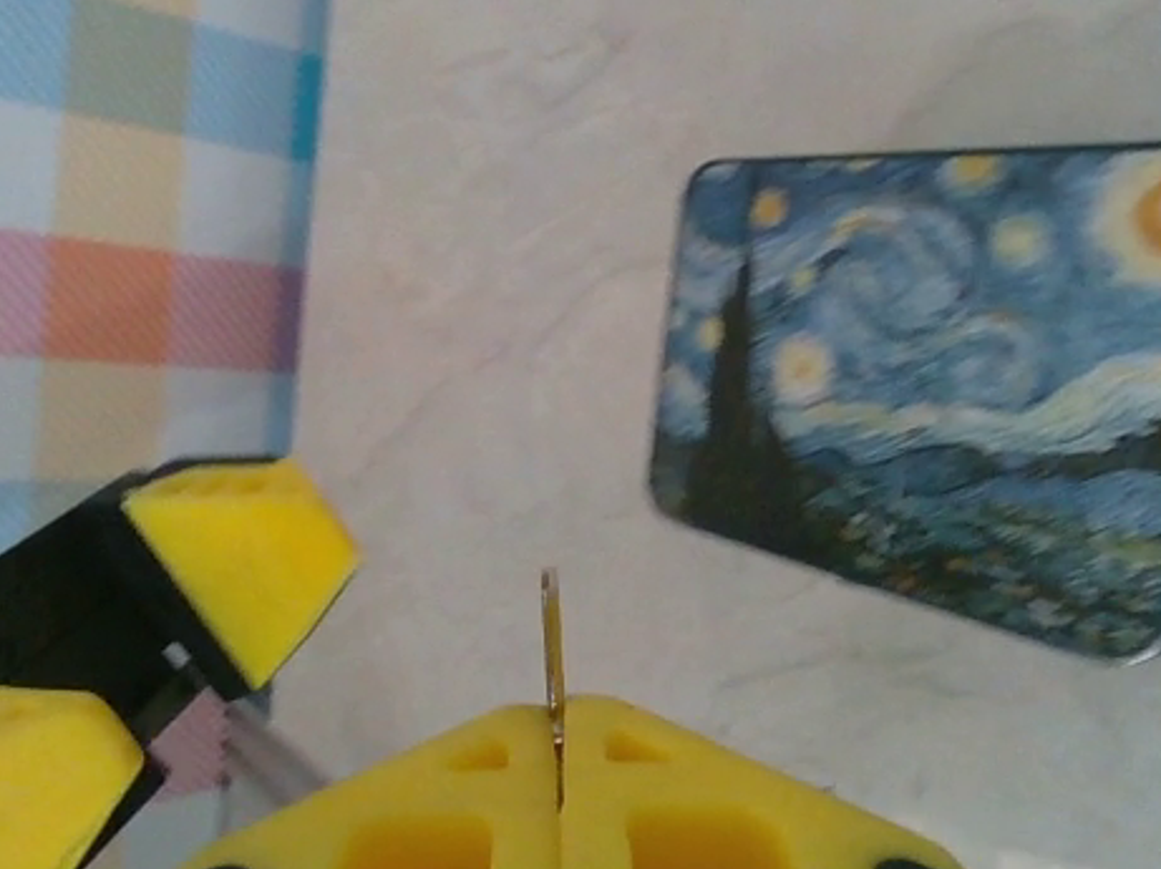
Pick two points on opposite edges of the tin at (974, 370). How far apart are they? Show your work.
Actual size ≈ 12.7 cm
Endpoints: (945, 609), (1002, 150)
Apparent size = √((1002 − 945)² + (609 − 150)²) = 463 px
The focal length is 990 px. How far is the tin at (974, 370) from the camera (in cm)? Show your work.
Distance = focal length × actual size ÷ apparent size = 990 × 12.7 ÷ 463 = 27.2 cm
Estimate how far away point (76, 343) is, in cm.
71.2
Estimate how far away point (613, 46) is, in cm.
49.5
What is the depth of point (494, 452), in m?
0.555
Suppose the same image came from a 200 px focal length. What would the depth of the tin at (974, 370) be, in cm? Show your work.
Distance = focal length × actual size ÷ apparent size = 200 × 12.7 ÷ 463 = 5.5 cm
